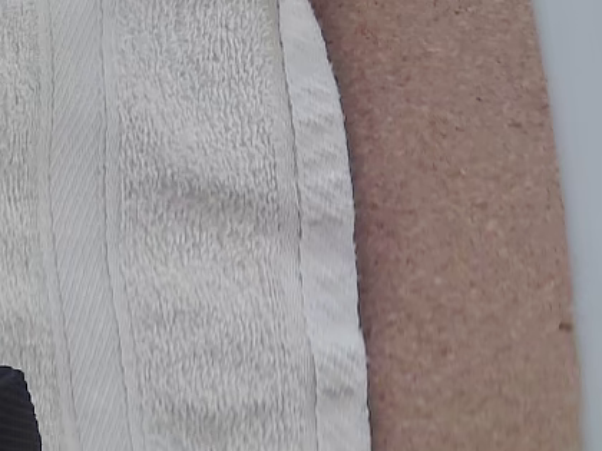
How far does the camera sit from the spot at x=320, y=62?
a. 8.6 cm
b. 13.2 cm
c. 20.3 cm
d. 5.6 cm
c

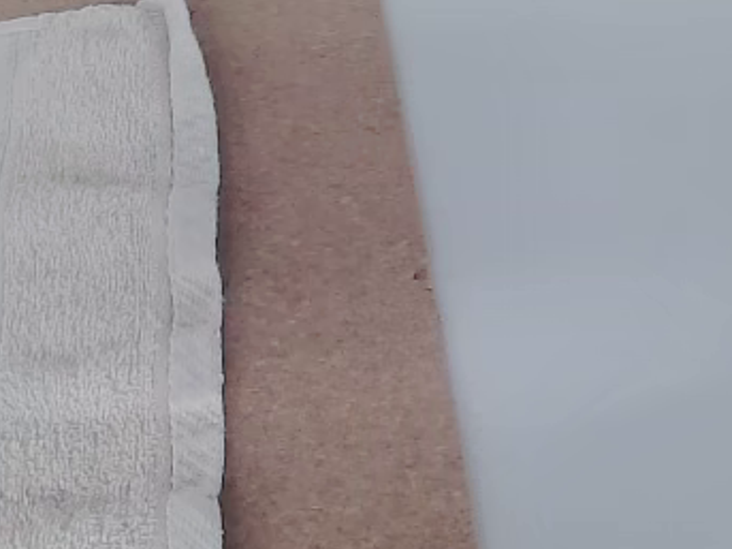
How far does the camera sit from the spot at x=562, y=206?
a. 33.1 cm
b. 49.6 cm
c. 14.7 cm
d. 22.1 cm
a

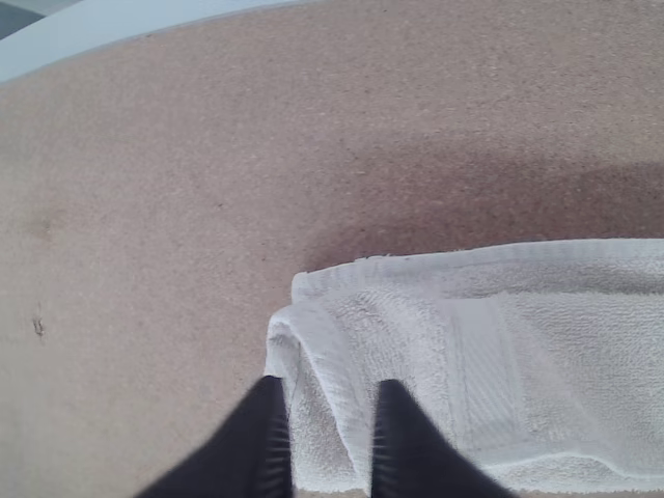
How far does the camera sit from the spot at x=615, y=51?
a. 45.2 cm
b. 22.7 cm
b

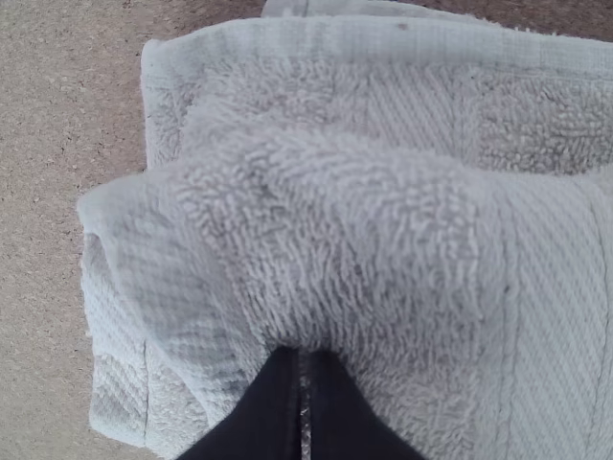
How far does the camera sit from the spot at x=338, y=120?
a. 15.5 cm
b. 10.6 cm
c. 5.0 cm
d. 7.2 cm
b

